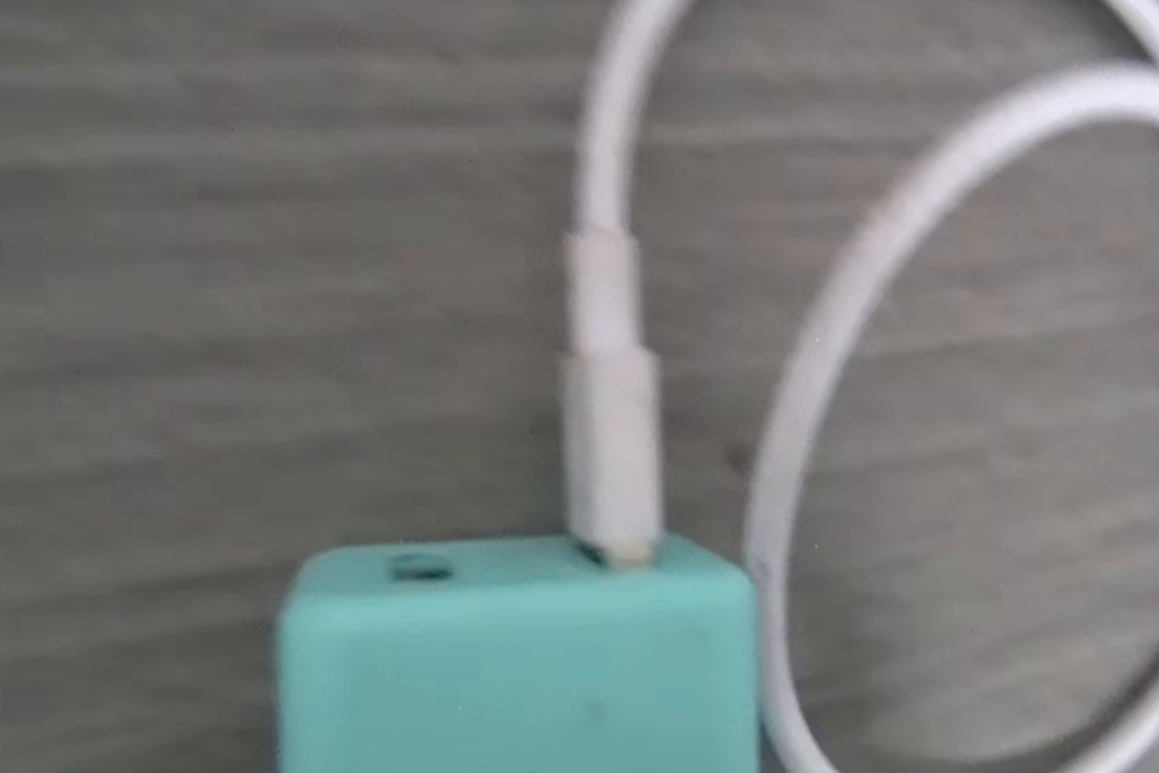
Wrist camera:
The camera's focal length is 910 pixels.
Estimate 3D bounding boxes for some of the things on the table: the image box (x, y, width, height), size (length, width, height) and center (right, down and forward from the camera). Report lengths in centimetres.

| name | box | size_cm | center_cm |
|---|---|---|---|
| white plastic object | [562, 227, 102, 341] | [2.8, 0.8, 1.8] | [0.3, 0.1, 8.7] |

